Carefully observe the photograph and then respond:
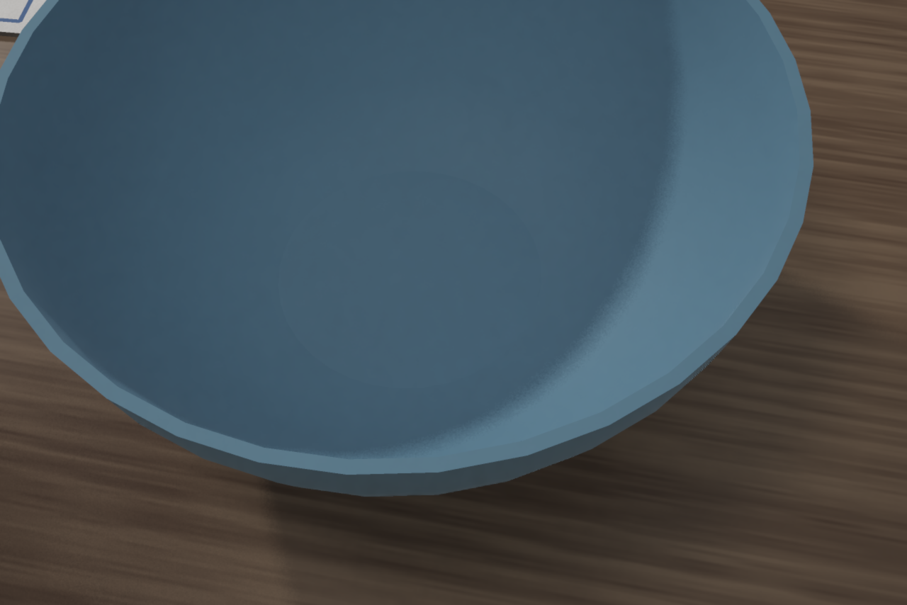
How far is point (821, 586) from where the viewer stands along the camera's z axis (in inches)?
9.71

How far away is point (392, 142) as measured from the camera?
317mm

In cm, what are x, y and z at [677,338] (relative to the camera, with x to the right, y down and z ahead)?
(5.3, 0.9, 24.0)

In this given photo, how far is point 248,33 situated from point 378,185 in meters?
0.059

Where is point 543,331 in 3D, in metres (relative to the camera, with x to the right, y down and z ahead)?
(0.025, 0.008, 0.280)

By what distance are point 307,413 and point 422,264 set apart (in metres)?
0.060

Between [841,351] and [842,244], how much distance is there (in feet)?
0.124

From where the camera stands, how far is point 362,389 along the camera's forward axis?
272mm

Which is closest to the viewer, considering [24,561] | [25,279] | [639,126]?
[25,279]

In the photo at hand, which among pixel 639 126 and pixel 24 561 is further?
pixel 639 126

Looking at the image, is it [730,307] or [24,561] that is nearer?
[730,307]

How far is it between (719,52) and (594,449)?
0.109 meters

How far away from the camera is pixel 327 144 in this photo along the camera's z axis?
31.4 centimetres

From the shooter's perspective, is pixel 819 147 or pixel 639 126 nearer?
pixel 639 126

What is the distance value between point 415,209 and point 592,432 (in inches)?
5.34

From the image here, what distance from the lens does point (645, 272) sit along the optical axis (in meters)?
0.273

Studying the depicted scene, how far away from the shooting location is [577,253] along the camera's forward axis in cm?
29.3

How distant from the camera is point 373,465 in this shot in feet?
0.599

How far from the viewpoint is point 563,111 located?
0.305 meters

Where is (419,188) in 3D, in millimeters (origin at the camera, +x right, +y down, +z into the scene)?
(-11, -35, 311)

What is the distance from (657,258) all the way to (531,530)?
8.0 cm

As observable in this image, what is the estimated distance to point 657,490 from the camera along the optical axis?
0.855 feet

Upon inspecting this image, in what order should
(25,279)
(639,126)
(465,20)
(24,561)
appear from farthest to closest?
1. (465,20)
2. (639,126)
3. (24,561)
4. (25,279)
